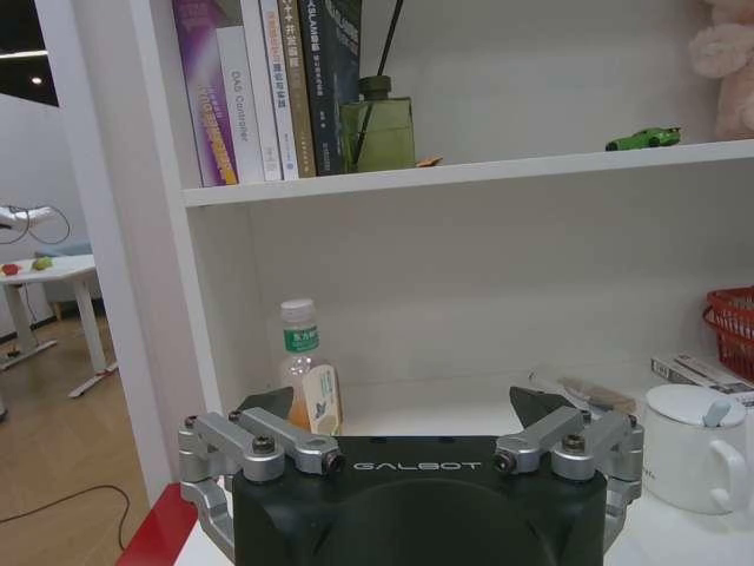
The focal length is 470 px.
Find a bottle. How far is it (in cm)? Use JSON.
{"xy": [309, 379], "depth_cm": 54.6}
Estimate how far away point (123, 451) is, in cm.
209.4
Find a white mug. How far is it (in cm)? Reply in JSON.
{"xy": [695, 445], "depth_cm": 42.8}
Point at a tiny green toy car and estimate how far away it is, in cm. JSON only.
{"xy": [642, 139], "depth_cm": 55.2}
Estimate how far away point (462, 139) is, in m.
0.704
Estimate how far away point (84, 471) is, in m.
1.965
